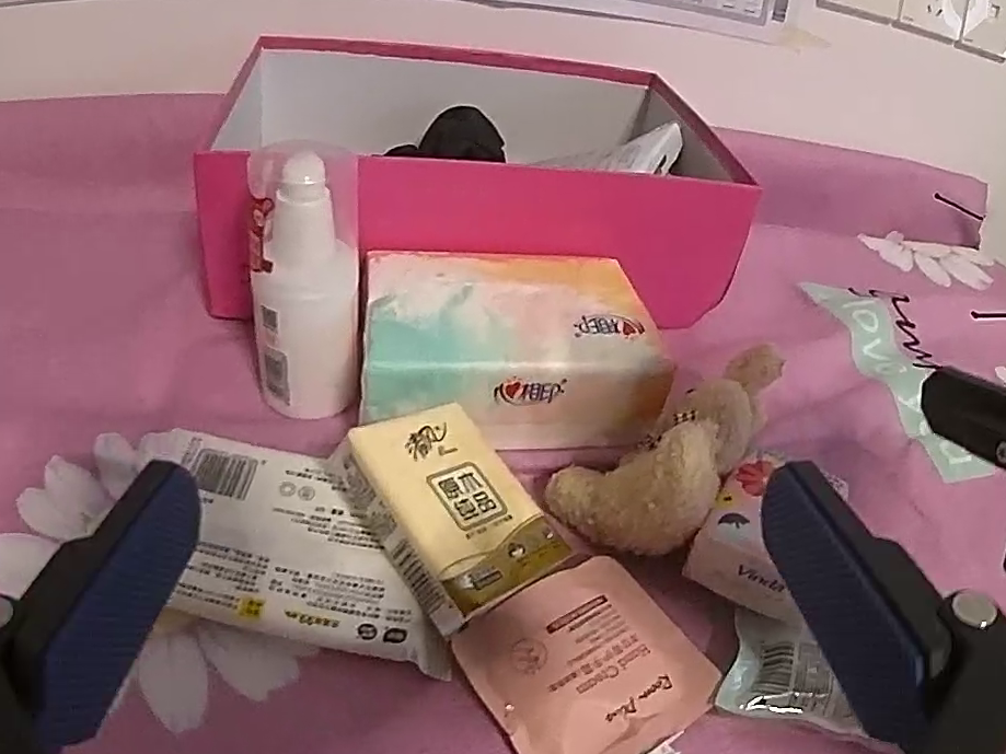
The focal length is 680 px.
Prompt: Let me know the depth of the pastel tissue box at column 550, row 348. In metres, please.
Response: 0.260 metres

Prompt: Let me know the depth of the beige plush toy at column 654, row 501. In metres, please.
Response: 0.210 metres

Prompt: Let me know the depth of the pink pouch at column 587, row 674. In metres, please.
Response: 0.183 metres

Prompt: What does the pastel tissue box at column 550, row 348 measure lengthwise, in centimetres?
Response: 12.1 centimetres

